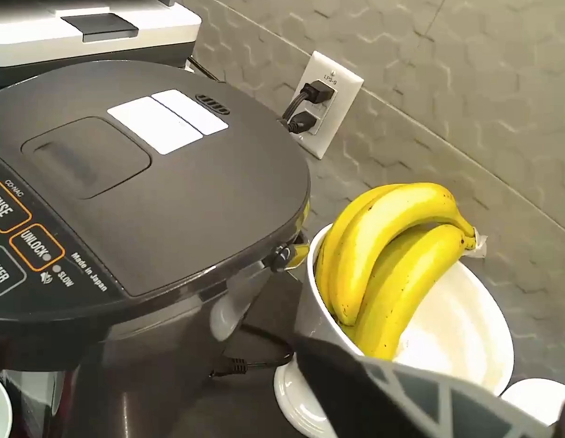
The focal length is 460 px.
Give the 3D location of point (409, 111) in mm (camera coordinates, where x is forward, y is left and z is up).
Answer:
(560, -147, 123)

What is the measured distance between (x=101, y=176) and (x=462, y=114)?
0.422 metres

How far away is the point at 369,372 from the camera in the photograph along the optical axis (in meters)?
0.086

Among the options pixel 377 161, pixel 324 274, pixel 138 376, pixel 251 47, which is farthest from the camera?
pixel 251 47

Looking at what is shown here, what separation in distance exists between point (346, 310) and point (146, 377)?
0.227 metres

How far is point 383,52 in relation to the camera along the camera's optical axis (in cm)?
55.2

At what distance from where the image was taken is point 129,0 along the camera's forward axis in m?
0.515

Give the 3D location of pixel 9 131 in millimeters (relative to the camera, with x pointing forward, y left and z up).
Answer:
(233, 151, 52)

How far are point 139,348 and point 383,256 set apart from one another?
315 mm

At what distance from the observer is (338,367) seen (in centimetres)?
9.4

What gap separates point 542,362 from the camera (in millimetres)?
564

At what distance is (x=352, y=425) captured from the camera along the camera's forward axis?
8.8 centimetres

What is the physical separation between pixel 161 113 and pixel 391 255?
0.927 ft

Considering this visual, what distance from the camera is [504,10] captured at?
1.535ft

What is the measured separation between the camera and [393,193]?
480 millimetres

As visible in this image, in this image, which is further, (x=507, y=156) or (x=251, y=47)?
(x=251, y=47)

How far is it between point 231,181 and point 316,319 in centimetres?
21.0

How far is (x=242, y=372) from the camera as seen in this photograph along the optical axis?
556 mm

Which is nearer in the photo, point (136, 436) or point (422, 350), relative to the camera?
point (136, 436)

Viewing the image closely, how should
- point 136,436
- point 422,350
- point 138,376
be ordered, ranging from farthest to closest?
point 422,350, point 136,436, point 138,376

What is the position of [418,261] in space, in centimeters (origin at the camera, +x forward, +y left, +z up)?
(44.7, -12.5, -3.8)

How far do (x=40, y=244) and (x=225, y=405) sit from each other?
0.392 m

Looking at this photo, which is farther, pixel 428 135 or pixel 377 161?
pixel 377 161
